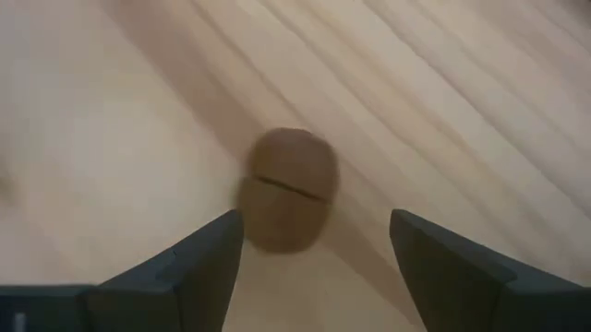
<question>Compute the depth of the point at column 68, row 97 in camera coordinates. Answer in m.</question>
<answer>about 0.189 m</answer>
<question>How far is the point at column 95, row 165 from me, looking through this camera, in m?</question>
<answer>about 0.180 m</answer>
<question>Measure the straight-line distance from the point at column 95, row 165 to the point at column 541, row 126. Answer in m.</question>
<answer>about 0.288 m</answer>
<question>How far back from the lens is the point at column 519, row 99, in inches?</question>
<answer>about 7.9 in</answer>
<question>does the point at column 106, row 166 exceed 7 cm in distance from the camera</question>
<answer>yes</answer>
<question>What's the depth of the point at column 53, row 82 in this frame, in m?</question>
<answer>about 0.190 m</answer>
